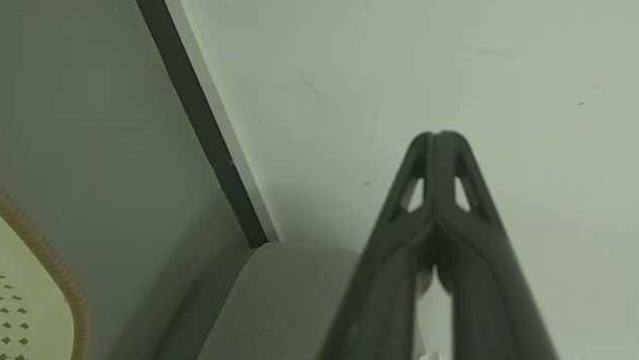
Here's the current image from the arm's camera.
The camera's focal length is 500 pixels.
Query: Find out if the spot at (177, 81) is farther than 100 cm from the camera
Yes or no?
Result: no
Query: How far from the camera would you say the spot at (57, 18) is (cm)? Answer in a sentence.
Result: Along the camera's viewing axis, the spot at (57, 18) is 60.6 cm out.
Query: Need depth of the spot at (341, 199) from the camera. (in cm) Answer in a sentence.
Result: From where the picture was taken, the spot at (341, 199) is about 84.7 cm away.
Query: Camera distance of the spot at (580, 313) (cm)? Answer in a sentence.
Result: The picture puts the spot at (580, 313) at a depth of 89.3 cm.
Query: I need to know which of the spot at (260, 286) and the spot at (73, 242) is farther from the camera. Answer in a sentence.
Result: Measured from the camera, the farther of the spot at (260, 286) and the spot at (73, 242) is the spot at (260, 286).
